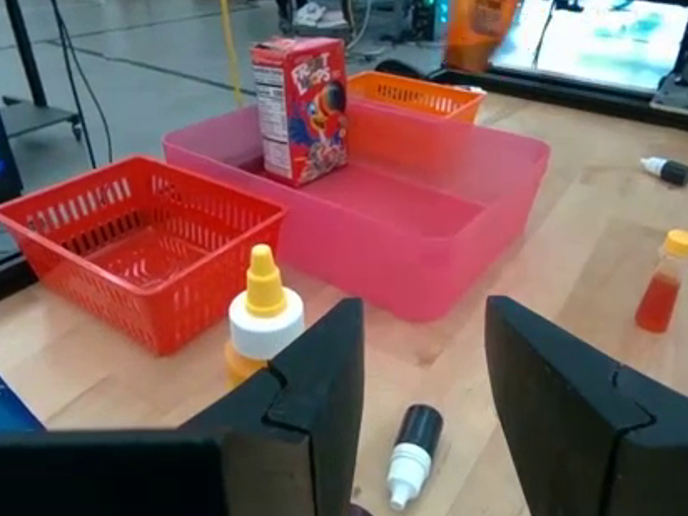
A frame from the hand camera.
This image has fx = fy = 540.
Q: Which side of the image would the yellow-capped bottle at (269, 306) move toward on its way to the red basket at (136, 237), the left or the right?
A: left
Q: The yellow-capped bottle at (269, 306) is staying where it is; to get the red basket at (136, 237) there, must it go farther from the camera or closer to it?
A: closer
